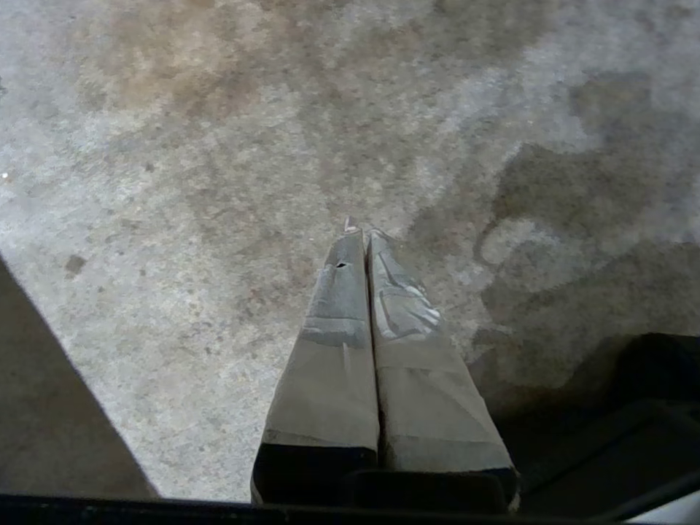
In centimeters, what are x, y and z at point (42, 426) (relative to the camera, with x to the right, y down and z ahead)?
(-36.6, 19.6, 53.2)

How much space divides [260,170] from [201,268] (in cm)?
12.1

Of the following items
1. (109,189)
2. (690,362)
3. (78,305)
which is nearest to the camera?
(690,362)

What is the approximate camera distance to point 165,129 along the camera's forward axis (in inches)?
17.85

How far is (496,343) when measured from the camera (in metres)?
0.51

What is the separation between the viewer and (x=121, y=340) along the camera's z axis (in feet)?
1.66

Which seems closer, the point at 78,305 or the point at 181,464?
the point at 78,305

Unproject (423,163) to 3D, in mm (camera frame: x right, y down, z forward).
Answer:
(70, -96, 466)

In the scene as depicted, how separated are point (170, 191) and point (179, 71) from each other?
0.12 metres

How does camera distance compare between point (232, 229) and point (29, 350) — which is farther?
point (29, 350)

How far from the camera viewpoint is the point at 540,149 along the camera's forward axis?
466 mm

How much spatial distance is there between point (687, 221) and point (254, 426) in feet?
1.64

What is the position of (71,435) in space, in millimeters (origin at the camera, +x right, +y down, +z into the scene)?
(-332, 207, 536)

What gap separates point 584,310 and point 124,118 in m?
0.51

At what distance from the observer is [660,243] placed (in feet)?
1.61

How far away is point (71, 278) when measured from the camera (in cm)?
49.0

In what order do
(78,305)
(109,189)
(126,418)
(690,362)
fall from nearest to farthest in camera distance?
(690,362) → (109,189) → (78,305) → (126,418)

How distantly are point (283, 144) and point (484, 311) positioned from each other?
0.27 m

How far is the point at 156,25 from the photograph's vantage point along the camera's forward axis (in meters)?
0.43

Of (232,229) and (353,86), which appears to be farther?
(232,229)

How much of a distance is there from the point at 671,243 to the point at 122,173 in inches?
21.90

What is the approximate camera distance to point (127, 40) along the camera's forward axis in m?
0.43

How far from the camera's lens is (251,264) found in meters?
0.49
